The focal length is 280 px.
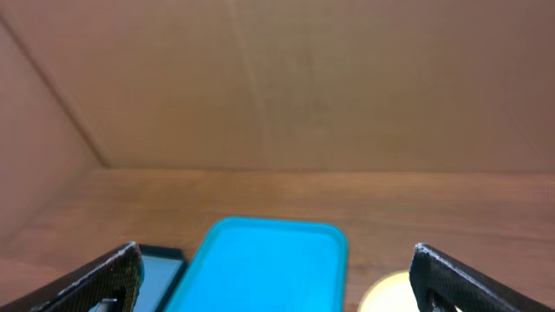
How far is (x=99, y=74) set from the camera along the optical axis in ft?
2.532

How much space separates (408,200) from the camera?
59.2 centimetres

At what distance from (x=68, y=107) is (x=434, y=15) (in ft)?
3.377

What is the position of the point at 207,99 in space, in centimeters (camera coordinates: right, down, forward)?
(-16.9, -14.0, 70.6)

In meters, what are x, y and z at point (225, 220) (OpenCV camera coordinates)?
(-0.114, 0.150, 0.644)

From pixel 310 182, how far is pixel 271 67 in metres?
0.295

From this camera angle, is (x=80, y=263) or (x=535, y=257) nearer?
(x=535, y=257)

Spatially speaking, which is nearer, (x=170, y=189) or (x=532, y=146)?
(x=532, y=146)

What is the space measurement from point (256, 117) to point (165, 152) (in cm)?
36.4

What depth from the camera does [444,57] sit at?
0.491m

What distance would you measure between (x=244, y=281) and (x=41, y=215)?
761mm

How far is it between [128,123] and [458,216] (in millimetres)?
885

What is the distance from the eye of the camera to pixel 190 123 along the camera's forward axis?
77.5 cm

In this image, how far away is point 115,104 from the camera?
2.699 feet

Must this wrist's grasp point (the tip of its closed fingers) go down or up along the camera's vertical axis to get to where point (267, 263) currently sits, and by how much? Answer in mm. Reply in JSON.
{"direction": "down", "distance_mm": 175}

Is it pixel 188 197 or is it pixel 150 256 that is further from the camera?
pixel 188 197

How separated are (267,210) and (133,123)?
501 mm

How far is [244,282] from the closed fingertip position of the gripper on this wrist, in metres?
0.477

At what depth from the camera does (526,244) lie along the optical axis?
0.461 metres

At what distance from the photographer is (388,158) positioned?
0.647 m

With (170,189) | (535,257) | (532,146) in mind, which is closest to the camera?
(535,257)

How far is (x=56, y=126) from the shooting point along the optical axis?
3.070 feet

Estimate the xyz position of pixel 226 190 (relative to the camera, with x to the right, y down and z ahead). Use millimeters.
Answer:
(-130, 95, 760)

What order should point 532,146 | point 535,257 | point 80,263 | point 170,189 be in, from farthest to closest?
point 170,189 → point 80,263 → point 532,146 → point 535,257

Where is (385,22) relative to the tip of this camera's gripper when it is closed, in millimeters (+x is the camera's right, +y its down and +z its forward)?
(193, -265, 393)

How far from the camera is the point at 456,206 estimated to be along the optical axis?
553mm

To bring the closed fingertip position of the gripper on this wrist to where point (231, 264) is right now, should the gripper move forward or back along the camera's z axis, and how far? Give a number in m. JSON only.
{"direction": "forward", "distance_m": 0.466}
